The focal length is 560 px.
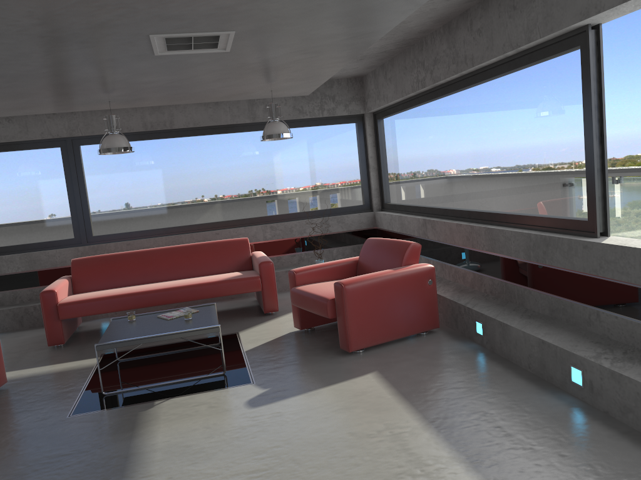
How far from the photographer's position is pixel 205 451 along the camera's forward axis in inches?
135

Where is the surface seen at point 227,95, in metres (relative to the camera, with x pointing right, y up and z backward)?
(-1.08, 1.69, -6.47)

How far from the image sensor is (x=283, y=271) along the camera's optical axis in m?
7.97

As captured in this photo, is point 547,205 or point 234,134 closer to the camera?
point 547,205

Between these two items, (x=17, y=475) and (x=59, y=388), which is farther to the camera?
(x=59, y=388)

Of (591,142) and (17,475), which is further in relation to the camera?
(591,142)

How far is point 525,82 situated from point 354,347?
2.72m

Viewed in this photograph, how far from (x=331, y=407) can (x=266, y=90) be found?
3906mm

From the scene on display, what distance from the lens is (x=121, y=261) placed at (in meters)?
6.99

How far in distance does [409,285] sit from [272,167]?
380cm

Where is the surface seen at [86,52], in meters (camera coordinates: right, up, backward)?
(-1.66, 1.33, -3.93)

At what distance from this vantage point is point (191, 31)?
144 inches

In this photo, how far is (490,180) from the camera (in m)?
5.47

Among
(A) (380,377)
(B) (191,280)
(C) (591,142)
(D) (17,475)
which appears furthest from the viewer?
(B) (191,280)

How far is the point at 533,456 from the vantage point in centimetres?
300

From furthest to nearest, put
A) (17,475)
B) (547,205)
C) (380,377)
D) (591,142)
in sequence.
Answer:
(547,205) → (380,377) → (591,142) → (17,475)

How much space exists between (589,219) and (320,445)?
2529 millimetres

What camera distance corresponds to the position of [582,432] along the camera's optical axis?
3.20 metres

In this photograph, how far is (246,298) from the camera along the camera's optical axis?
7.79 m

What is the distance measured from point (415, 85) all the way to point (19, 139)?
5179 mm

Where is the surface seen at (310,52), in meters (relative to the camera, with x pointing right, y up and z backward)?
(-0.09, 1.57, -4.64)

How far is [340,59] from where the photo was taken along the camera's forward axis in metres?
5.05

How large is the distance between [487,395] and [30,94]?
479cm
